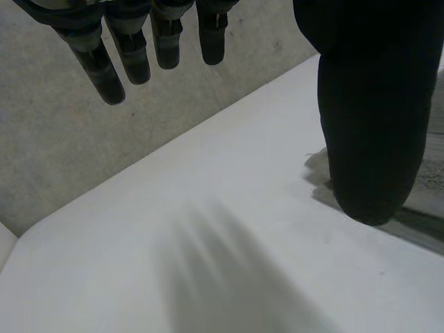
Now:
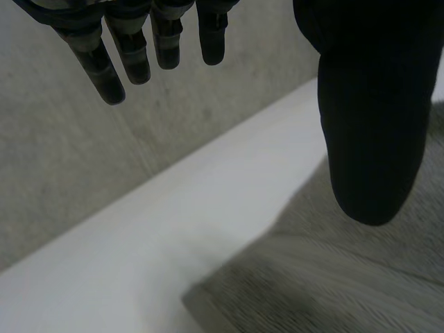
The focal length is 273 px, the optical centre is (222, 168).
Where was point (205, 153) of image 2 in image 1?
[274, 86]
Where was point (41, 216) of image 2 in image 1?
[131, 137]
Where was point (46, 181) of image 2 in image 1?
[135, 106]
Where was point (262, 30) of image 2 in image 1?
out of view
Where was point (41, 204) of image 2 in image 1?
[131, 126]
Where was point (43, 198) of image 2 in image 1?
[132, 121]
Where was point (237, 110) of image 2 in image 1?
[307, 44]
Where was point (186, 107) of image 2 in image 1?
[258, 39]
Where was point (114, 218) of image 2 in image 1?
[194, 141]
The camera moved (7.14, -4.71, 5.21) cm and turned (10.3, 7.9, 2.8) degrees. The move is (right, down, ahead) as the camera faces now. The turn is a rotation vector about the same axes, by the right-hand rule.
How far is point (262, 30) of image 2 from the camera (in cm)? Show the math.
Same point in image 1: out of view, so can't triangulate
Depth ≈ 80.4 cm
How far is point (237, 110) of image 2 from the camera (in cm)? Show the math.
Same point in image 1: (307, 44)
Lens distortion: small
With the camera's turn undone = (307, 44) rotated by (-10.3, -7.9, -2.8) degrees = (259, 99)
Disparity in x = 259 - 237 = 22 px
Pixels from centre = 259 - 222 = 37 px
Depth = (focal length · move right - pixels from centre · move ahead) / disparity = (273 · 7.14 - 37 · 5.21) / 22 = (1949.22 - 192.77) / 22 = 1756.45 / 22 = 79.8 cm
